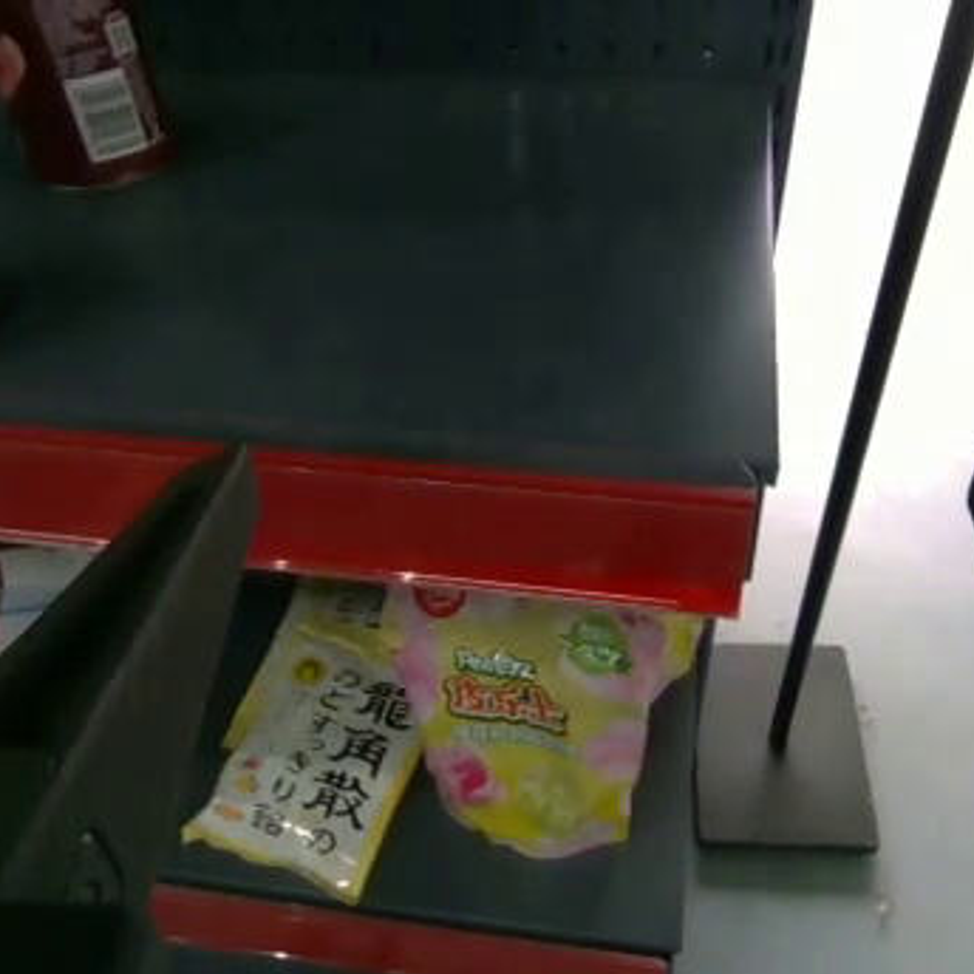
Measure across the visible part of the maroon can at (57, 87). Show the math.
Actual size ≈ 5.7 cm
Edge pixels: (4, 104), (139, 62)
Size in the image = √((139 − 4)² + (104 − 62)²) = 141 px
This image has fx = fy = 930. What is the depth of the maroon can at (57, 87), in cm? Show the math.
Distance = focal length × actual size / size in the image = 930 × 5.7 / 141 = 37.6 cm
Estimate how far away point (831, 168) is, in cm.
212.7
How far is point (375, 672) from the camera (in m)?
0.686
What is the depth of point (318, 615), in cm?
71.7
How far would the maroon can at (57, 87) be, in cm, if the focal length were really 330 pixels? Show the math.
Distance = focal length × actual size / size in the image = 330 × 5.7 / 141 = 13.3 cm
